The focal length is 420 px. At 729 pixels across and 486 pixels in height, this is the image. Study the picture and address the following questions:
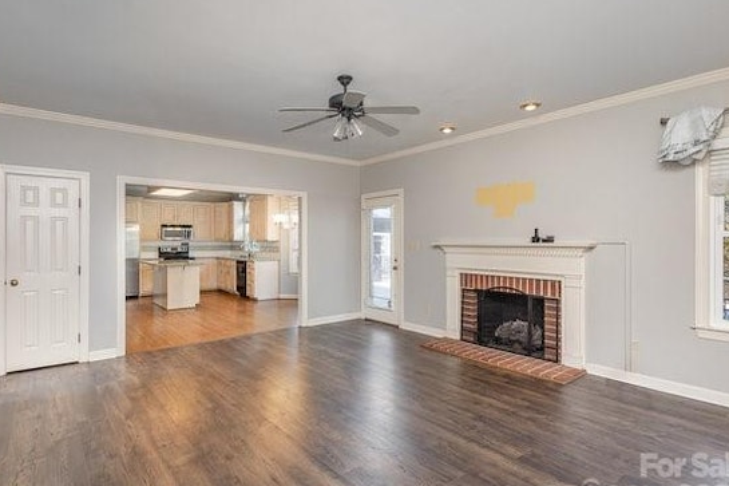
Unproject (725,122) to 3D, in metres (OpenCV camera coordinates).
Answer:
(2.91, -0.97, 3.51)

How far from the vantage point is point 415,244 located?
6.24 m

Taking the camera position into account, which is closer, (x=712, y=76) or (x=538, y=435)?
(x=538, y=435)

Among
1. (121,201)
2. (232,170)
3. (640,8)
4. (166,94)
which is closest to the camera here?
(640,8)

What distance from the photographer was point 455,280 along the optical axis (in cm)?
560

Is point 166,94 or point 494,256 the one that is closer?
point 166,94

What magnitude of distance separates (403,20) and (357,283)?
16.2 ft

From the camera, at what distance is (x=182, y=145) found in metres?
5.28

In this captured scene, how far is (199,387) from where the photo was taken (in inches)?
149

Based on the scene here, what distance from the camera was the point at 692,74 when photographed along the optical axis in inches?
141

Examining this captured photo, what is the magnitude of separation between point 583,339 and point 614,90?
95.5 inches

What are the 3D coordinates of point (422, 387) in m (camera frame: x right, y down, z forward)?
(0.52, 1.32, 3.85)

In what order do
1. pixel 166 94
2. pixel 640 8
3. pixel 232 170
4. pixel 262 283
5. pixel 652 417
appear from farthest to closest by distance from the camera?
1. pixel 262 283
2. pixel 232 170
3. pixel 166 94
4. pixel 652 417
5. pixel 640 8

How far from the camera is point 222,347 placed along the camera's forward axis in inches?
206

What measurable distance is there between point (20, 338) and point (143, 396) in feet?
5.84

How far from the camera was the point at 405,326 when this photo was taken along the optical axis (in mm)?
6315

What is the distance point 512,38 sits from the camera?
293cm

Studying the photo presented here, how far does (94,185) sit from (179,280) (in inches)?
144

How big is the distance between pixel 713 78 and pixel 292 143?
4.46 meters

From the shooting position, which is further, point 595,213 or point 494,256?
point 494,256

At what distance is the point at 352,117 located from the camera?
142 inches

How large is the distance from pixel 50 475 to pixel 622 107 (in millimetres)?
5315

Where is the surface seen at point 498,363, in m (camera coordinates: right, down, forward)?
(1.43, 1.29, 4.55)
